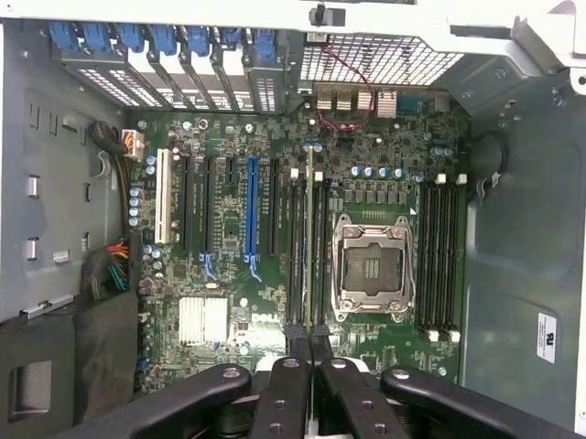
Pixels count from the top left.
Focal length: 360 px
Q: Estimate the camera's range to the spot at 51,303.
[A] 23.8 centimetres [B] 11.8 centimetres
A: [A]
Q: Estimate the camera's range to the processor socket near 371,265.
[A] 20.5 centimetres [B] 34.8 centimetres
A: [B]
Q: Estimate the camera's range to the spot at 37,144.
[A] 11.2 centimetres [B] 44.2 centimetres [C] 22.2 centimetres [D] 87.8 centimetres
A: [C]
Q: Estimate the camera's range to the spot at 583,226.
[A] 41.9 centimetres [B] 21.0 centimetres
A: [B]
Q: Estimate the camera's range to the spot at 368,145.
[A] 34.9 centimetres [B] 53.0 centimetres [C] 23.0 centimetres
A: [A]
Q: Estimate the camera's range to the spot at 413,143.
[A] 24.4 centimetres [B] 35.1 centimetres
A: [B]
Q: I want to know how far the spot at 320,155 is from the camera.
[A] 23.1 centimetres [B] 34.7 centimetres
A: [B]
